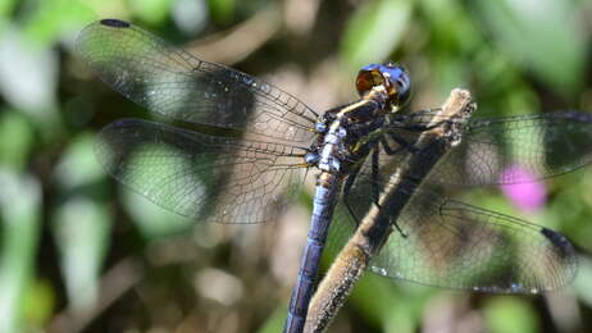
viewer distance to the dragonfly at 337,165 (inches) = 6.2
